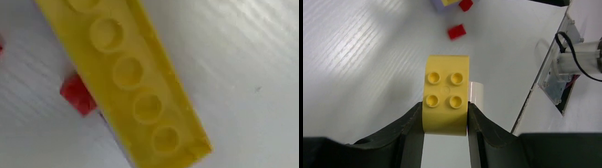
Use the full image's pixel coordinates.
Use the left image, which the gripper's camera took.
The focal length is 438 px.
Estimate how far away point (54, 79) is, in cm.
18.9
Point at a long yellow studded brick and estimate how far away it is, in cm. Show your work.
Location: (116, 57)
Opposite edges: (84, 83), (158, 39)
Apparent size = sqrt((158 - 84)^2 + (83 - 39)^2) = 86 px
Physical size ≈ 3.1 cm
Depth = focal length * physical size / apparent size = 438 * 3.1 / 86 = 15.8 cm
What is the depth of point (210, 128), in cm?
20.8
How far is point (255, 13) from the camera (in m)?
0.184
